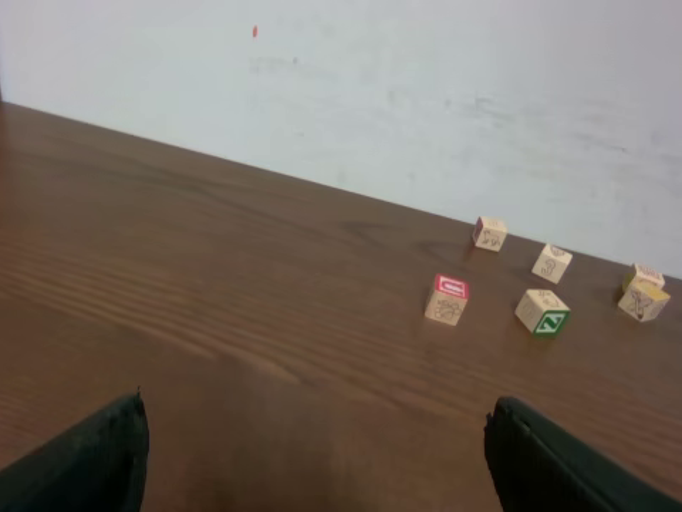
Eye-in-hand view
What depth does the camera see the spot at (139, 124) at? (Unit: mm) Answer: That's 614 mm.
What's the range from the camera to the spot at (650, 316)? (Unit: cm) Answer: About 50.2 cm from the camera.
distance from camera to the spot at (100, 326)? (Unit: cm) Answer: The camera is 32.1 cm from the spot at (100, 326).
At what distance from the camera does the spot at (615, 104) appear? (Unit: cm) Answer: It's roughly 52.5 cm from the lens.
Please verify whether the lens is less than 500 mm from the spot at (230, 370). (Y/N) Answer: Y
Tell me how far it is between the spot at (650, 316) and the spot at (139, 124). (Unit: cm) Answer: The distance is about 65.9 cm.
